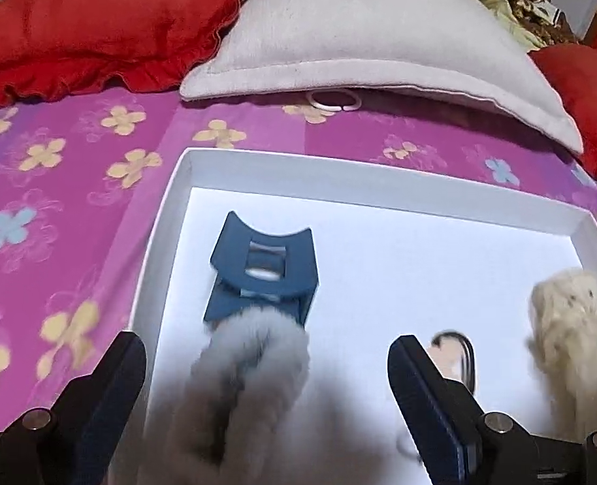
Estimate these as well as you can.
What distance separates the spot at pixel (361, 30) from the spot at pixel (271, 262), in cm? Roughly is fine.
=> I'd say 24 cm.
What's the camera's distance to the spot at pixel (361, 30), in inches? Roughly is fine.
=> The camera is 12 in from the spot at pixel (361, 30).
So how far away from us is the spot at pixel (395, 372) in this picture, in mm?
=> Somewhere near 108 mm.
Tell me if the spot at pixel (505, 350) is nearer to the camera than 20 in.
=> Yes
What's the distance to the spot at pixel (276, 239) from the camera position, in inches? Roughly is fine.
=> I'd say 8 in.
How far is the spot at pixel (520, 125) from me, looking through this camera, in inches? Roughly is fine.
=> About 16 in from the camera.
